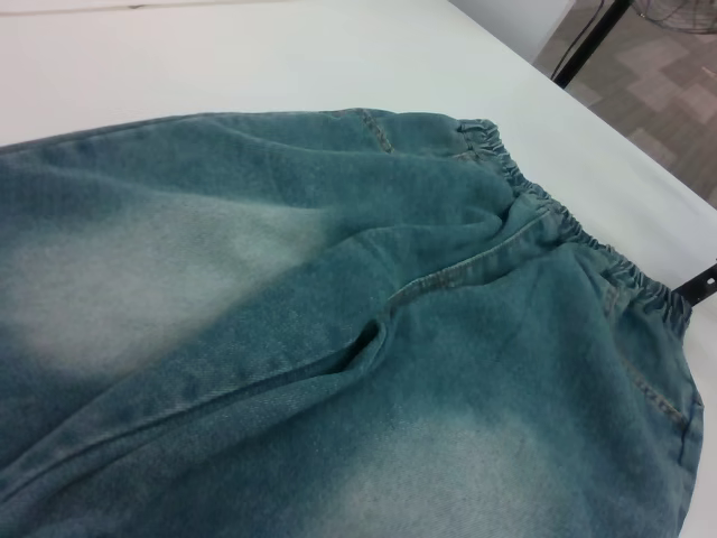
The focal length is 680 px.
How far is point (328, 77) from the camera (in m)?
0.557
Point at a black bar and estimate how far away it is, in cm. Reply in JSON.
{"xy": [697, 285], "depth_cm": 52.1}
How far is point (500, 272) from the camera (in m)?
0.432
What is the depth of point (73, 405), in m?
0.259
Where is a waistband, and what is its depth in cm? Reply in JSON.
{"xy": [627, 280], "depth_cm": 49.5}
